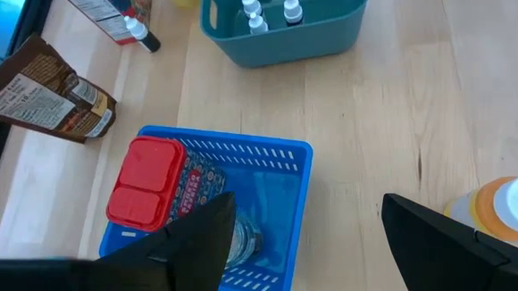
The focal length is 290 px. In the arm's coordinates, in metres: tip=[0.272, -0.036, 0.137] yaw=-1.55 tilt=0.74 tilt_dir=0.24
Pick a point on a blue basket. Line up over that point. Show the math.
Blue basket: pixel (265, 163)
Going straight down, the gripper lands at: (328, 238)
Error right in the picture ~ -0.050 m
Error up in the picture ~ 0.064 m
Picture right, in the arm's axes = (cos(yaw), sin(yaw)) = (cos(-1.55), sin(-1.55)) = (0.021, -1.000)
Picture up, in the arm's axes = (-sin(yaw), cos(yaw)) = (1.000, 0.021)
Move = error right * picture right + error up * picture up = -0.050 * (0.021, -1.000) + 0.064 * (1.000, 0.021) = (0.063, 0.051) m
New position = tip + move = (0.272, -0.036) + (0.063, 0.051) = (0.335, 0.015) m
Distance to move = sqrt(0.063**2 + 0.051**2) = 0.081 m
Lined up to begin with (within 0.02 m)? 0.081 >= 0.02, so no
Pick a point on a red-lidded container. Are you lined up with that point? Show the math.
Red-lidded container: pixel (138, 208)
Going straight down, the gripper lands at: (328, 238)
Error right in the picture ~ -0.123 m
Error up in the picture ~ 0.016 m
Picture right, in the arm's axes = (cos(yaw), sin(yaw)) = (cos(-1.55), sin(-1.55)) = (0.021, -1.000)
Picture up, in the arm's axes = (-sin(yaw), cos(yaw)) = (1.000, 0.021)
Move = error right * picture right + error up * picture up = -0.123 * (0.021, -1.000) + 0.016 * (1.000, 0.021) = (0.013, 0.123) m
New position = tip + move = (0.272, -0.036) + (0.013, 0.123) = (0.285, 0.087) m
Distance to move = sqrt(0.013**2 + 0.123**2) = 0.124 m
Lined up (within 0.02 m)? 0.124 >= 0.02, so no
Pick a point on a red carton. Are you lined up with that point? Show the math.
Red carton: pixel (104, 5)
Going straight down, the gripper lands at: (328, 238)
Error right in the picture ~ -0.221 m
Error up in the picture ~ 0.242 m
Picture right, in the arm's axes = (cos(yaw), sin(yaw)) = (cos(-1.55), sin(-1.55)) = (0.021, -1.000)
Picture up, in the arm's axes = (-sin(yaw), cos(yaw)) = (1.000, 0.021)
Move = error right * picture right + error up * picture up = -0.221 * (0.021, -1.000) + 0.242 * (1.000, 0.021) = (0.237, 0.226) m
New position = tip + move = (0.272, -0.036) + (0.237, 0.226) = (0.509, 0.190) m
Distance to move = sqrt(0.237**2 + 0.226**2) = 0.327 m
Lined up (within 0.02 m)? 0.327 >= 0.02, so no
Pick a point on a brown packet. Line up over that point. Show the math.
Brown packet: pixel (47, 101)
Going straight down, the gripper lands at: (328, 238)
Error right in the picture ~ -0.251 m
Error up in the picture ~ 0.125 m
Picture right, in the arm's axes = (cos(yaw), sin(yaw)) = (cos(-1.55), sin(-1.55)) = (0.021, -1.000)
Picture up, in the arm's axes = (-sin(yaw), cos(yaw)) = (1.000, 0.021)
Move = error right * picture right + error up * picture up = -0.251 * (0.021, -1.000) + 0.125 * (1.000, 0.021) = (0.120, 0.254) m
New position = tip + move = (0.272, -0.036) + (0.120, 0.254) = (0.392, 0.218) m
Distance to move = sqrt(0.120**2 + 0.254**2) = 0.281 m
Lined up to begin with (within 0.02 m)? 0.281 >= 0.02, so no
